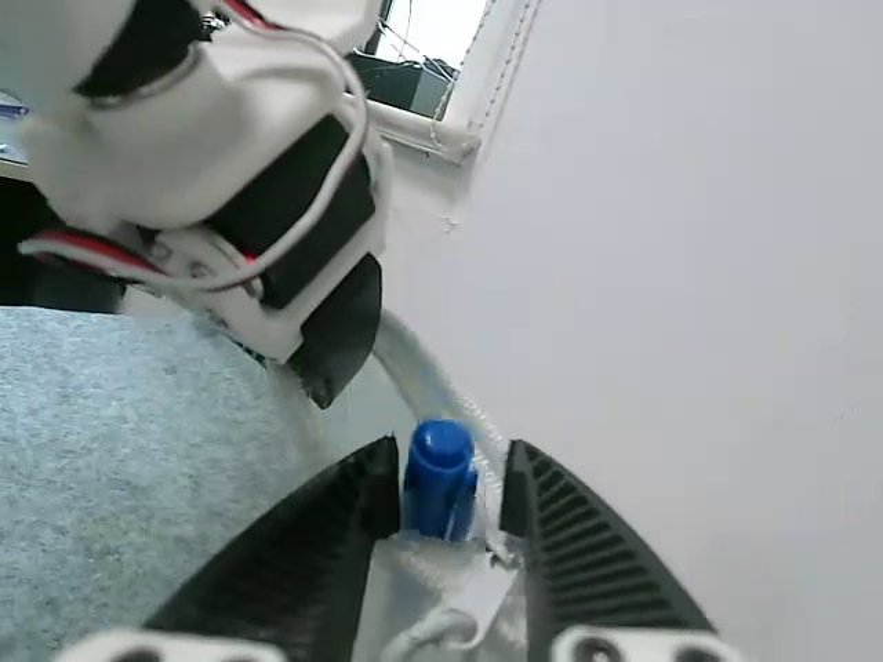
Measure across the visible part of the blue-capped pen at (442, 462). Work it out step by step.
Actual size ≈ 2.6 cm
Opposite edges: (439, 538), (444, 419)
Size in the image = √((444 - 439)² + (538 - 419)²) = 119 px
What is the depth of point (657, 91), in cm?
49.5
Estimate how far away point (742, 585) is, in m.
0.466
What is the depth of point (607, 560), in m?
0.092
